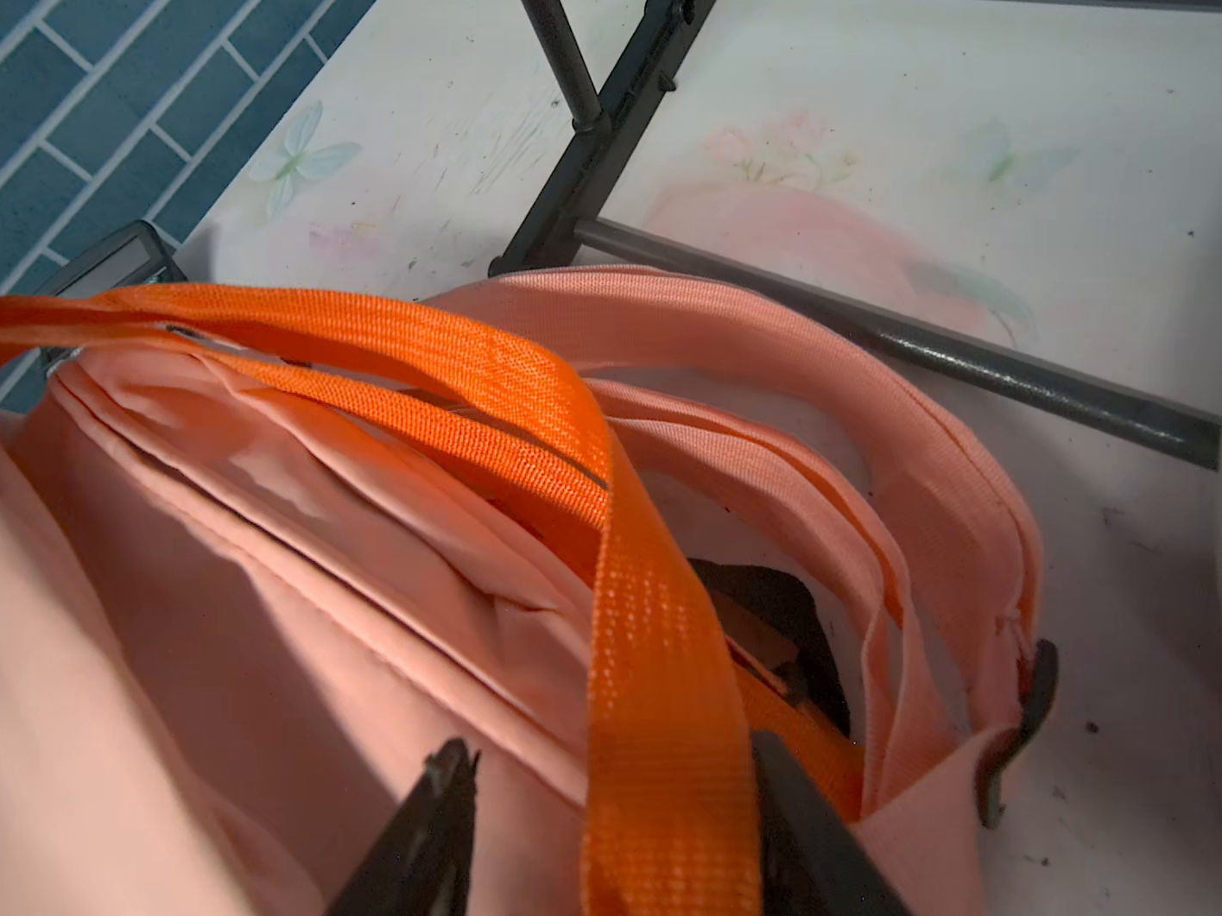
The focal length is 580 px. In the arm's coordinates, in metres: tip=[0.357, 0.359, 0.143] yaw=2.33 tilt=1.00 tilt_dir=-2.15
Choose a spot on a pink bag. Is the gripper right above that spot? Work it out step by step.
Pink bag: pixel (296, 608)
Where the gripper would land: (723, 764)
Error right in the image: about -0.074 m
Error up in the image: about 0.027 m
Image right, in the arm's axes = (cos(yaw), sin(yaw)) = (cos(2.33), sin(2.33)) = (-0.688, 0.725)
Image up, in the arm's axes = (-sin(yaw), cos(yaw)) = (-0.725, -0.688)
Move = error right * image right + error up * image up = -0.074 * (-0.688, 0.725) + 0.027 * (-0.725, -0.688) = (0.031, -0.072) m
Goal = tip + move = (0.357, 0.359) + (0.031, -0.072) = (0.388, 0.287) m
Distance to move = sqrt(0.031^2 + (-0.072)^2) = 0.078 m
Lined up (within 0.02 m)? 0.078 >= 0.02, so no
